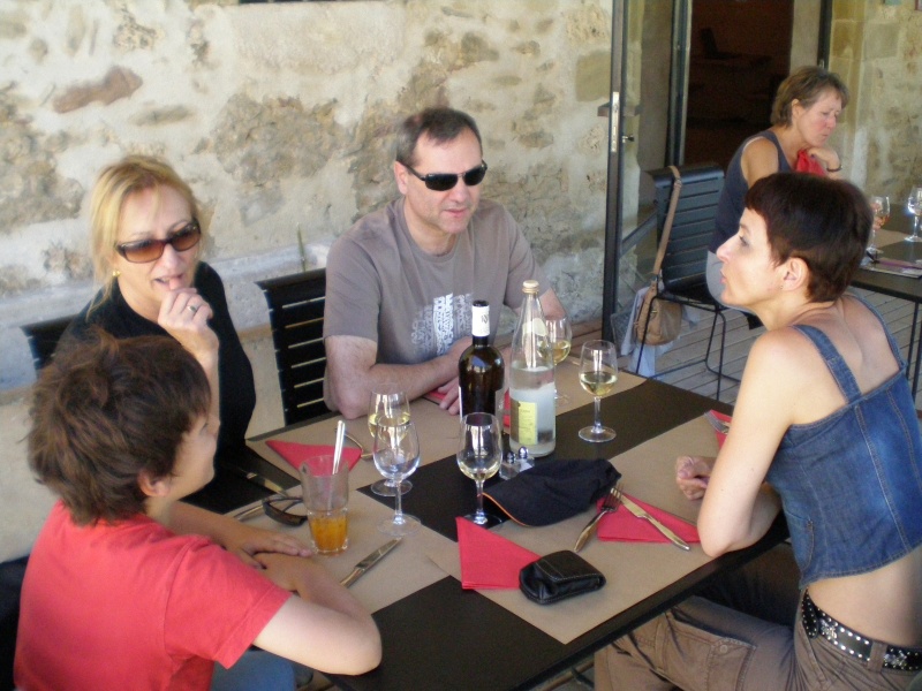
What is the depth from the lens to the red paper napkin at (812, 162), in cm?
416.4
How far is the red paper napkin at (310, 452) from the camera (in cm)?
207.0
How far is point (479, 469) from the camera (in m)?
1.729
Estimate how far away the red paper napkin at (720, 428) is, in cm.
210.6
